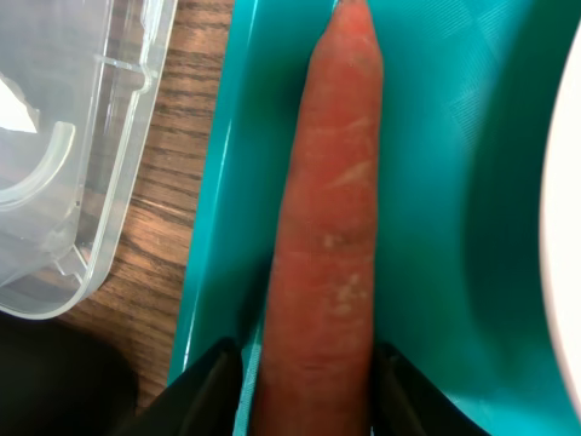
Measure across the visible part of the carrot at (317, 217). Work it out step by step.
Physical size ≈ 2.0 cm
Opposite edges: (280, 216), (376, 220)
Size in the image = sqrt((376 - 280)^2 + (220 - 216)^2) = 96 px
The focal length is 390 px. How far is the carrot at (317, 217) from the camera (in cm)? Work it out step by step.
Distance from the camera = focal length * physical size / size in the image = 390 * 2.0 / 96 = 8.1 cm
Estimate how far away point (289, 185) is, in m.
0.08
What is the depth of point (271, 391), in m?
0.08
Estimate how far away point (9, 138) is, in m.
0.11
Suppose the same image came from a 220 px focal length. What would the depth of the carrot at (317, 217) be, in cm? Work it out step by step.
Distance from the camera = focal length * physical size / size in the image = 220 * 2.0 / 96 = 4.6 cm
